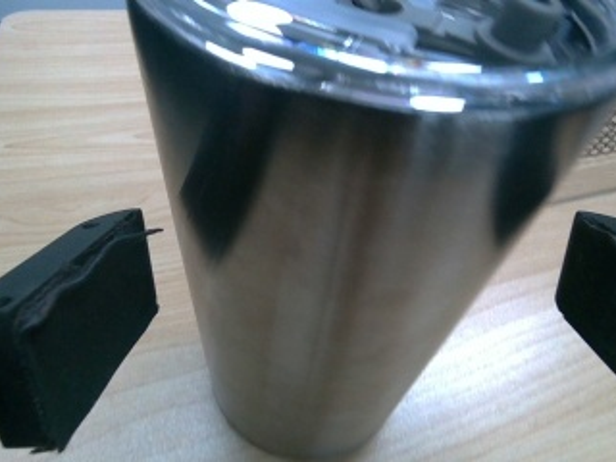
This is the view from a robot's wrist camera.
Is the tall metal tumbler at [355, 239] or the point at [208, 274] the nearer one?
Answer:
the tall metal tumbler at [355, 239]
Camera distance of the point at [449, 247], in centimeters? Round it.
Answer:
7 cm
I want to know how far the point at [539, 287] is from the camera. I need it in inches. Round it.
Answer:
9 in
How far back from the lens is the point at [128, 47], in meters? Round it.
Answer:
0.37 m
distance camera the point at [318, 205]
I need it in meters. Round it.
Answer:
0.06 m
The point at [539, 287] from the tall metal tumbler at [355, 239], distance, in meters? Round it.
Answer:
0.21 m
